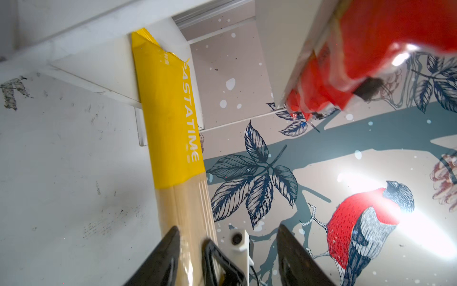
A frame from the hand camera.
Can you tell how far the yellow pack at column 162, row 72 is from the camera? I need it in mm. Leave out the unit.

172

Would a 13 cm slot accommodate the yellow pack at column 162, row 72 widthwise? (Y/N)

Y

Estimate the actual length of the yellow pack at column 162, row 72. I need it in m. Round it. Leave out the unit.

0.14

